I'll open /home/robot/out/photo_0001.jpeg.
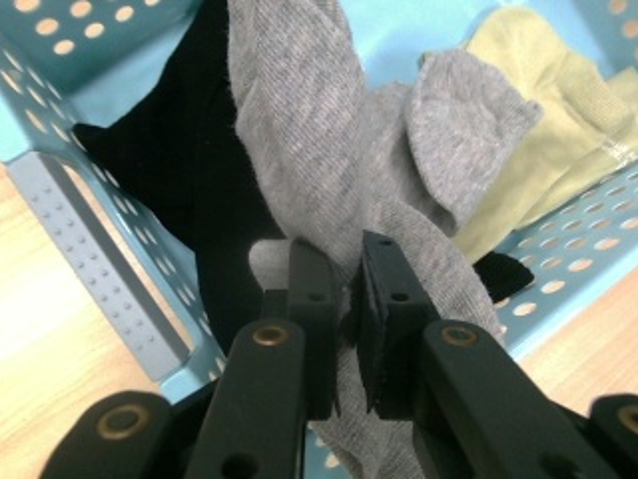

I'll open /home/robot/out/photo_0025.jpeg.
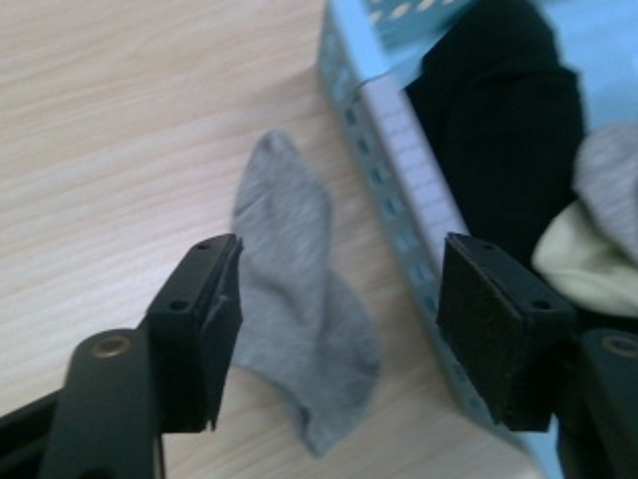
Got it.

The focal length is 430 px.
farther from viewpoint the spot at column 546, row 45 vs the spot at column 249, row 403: the spot at column 546, row 45
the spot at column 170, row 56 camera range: 212 millimeters
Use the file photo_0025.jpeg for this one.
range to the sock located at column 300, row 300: 198 millimeters
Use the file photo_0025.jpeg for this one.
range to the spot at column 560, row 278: 198 millimeters
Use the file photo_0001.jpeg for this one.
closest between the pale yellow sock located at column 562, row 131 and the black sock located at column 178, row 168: the black sock
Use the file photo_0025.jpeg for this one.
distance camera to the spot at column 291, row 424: 191 millimeters
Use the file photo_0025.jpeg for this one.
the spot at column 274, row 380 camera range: 190 millimeters
